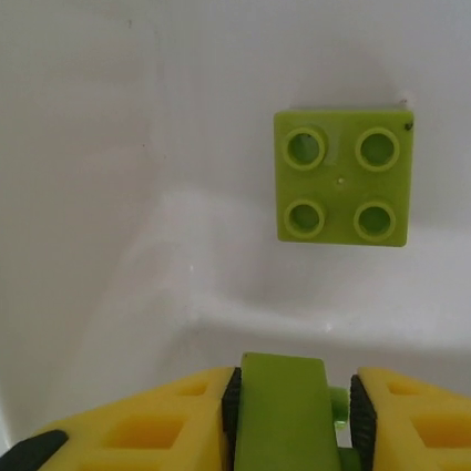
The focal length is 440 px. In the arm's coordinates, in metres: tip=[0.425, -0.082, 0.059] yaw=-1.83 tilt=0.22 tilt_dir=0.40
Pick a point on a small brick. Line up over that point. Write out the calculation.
Small brick: at (283, 430)
Spot straight below the gripper: (296, 387)
Gap right in the image ~ -0.001 m
Gap up in the image ~ -0.003 m
Image right, in the arm's axes = (cos(yaw), sin(yaw)) = (cos(-1.83), sin(-1.83)) = (-0.256, -0.967)
Image up, in the arm's axes = (-sin(yaw), cos(yaw)) = (0.967, -0.256)
Move = gap right * image right + gap up * image up = -0.001 * (-0.256, -0.967) + (-0.003) * (0.967, -0.256) = (-0.003, 0.002) m
New position = tip + move = (0.425, -0.082) + (-0.003, 0.002) = (0.422, -0.080) m
Length of the move = sqrt((-0.003)**2 + 0.002**2) = 0.004 m
Lined up already (within 0.02 m)? 0.004 < 0.02, so yes
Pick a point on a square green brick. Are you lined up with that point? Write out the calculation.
Square green brick: at (342, 176)
Spot straight below the gripper: (296, 387)
Gap right in the image ~ 0.009 m
Gap up in the image ~ 0.042 m
Image right, in the arm's axes = (cos(yaw), sin(yaw)) = (cos(-1.83), sin(-1.83)) = (-0.256, -0.967)
Image up, in the arm's axes = (-sin(yaw), cos(yaw)) = (0.967, -0.256)
Move = gap right * image right + gap up * image up = 0.009 * (-0.256, -0.967) + 0.042 * (0.967, -0.256) = (0.038, -0.019) m
New position = tip + move = (0.425, -0.082) + (0.038, -0.019) = (0.463, -0.101) m
Length of the move = sqrt(0.038**2 + (-0.019)**2) = 0.042 m
Lined up (within 0.02 m)? 0.042 >= 0.02, so no
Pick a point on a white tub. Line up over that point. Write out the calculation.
White tub: at (53, 125)
Spot straight below the gripper: (296, 387)
Gap right in the image ~ -0.050 m
Gap up in the image ~ 0.055 m
Image right, in the arm's axes = (cos(yaw), sin(yaw)) = (cos(-1.83), sin(-1.83)) = (-0.256, -0.967)
Image up, in the arm's axes = (-sin(yaw), cos(yaw)) = (0.967, -0.256)
Move = gap right * image right + gap up * image up = -0.050 * (-0.256, -0.967) + 0.055 * (0.967, -0.256) = (0.066, 0.034) m
New position = tip + move = (0.425, -0.082) + (0.066, 0.034) = (0.491, -0.048) m
Length of the move = sqrt(0.066**2 + 0.034**2) = 0.074 m
Lined up already (within 0.02 m)? 0.074 >= 0.02, so no
